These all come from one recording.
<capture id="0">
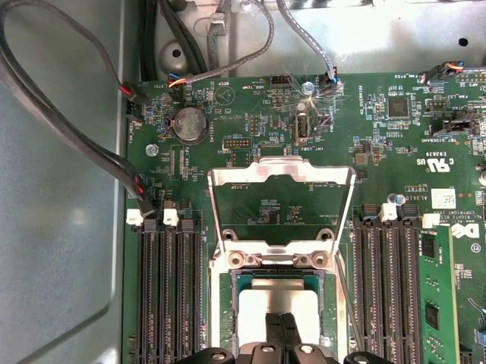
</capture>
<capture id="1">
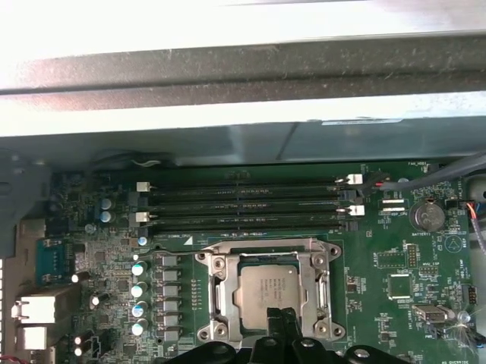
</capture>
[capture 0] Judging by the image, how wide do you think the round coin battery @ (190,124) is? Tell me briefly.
About 22 millimeters.
